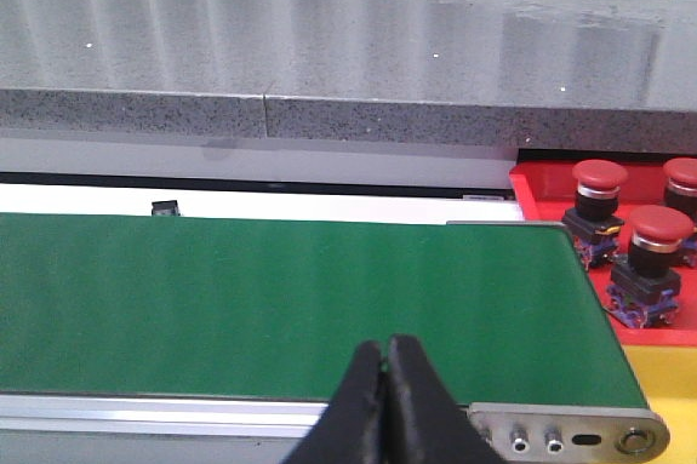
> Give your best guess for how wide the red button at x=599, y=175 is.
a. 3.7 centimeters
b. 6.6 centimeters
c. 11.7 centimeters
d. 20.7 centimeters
a
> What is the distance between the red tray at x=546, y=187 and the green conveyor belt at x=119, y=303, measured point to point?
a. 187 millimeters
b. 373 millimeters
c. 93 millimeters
b
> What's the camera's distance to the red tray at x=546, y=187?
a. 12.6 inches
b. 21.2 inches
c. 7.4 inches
b
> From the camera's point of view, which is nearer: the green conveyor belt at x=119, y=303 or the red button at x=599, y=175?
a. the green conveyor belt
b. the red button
a
